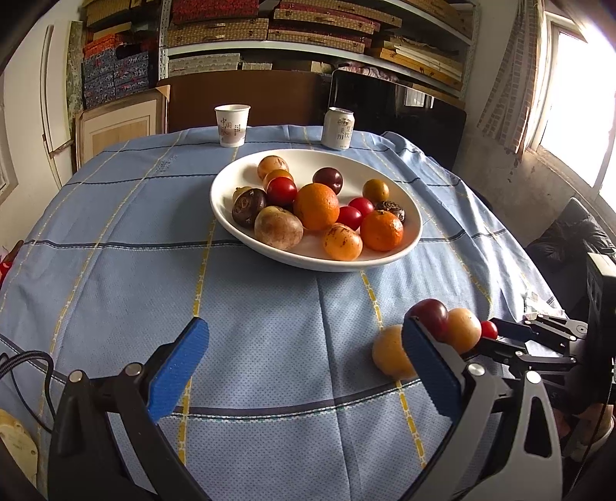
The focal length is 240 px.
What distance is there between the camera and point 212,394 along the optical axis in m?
0.134

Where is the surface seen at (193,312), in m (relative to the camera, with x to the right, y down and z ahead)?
(-0.092, 0.049, 0.177)

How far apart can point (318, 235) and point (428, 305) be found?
0.411 ft

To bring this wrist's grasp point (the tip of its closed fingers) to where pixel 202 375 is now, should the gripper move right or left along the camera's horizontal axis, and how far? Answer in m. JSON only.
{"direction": "left", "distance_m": 0.073}

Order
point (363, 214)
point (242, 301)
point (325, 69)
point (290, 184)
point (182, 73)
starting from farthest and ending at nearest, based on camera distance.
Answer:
point (325, 69), point (182, 73), point (363, 214), point (290, 184), point (242, 301)

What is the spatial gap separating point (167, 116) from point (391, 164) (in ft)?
3.775

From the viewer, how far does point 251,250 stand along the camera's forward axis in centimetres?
23.5

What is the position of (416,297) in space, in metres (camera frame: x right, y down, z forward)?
(0.114, 0.044, 0.221)

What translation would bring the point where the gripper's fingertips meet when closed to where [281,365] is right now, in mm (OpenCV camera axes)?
(-17, 47, 29)

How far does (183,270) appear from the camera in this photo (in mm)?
206

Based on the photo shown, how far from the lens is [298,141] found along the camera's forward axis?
501 millimetres

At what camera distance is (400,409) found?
138mm

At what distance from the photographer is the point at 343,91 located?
1009 millimetres

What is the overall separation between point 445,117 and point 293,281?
1.573 meters

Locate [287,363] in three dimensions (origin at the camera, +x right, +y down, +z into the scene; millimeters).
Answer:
(-13, 81, 161)

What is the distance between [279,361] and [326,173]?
231 millimetres

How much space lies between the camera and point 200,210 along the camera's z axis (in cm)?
27.5

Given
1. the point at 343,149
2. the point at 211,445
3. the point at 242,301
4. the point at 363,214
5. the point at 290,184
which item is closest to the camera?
the point at 211,445

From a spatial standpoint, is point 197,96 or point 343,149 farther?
point 197,96

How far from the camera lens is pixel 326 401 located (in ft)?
0.463

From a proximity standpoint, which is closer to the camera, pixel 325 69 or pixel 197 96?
pixel 197 96

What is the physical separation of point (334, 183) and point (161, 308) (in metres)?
0.244

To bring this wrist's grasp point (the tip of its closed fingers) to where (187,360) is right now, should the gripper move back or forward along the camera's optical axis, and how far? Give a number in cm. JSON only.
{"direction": "back", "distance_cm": 4.6}

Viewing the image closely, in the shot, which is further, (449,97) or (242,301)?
(449,97)

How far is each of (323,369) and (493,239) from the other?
372 mm

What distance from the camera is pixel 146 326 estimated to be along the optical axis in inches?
6.26

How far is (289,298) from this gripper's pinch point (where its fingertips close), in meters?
0.072
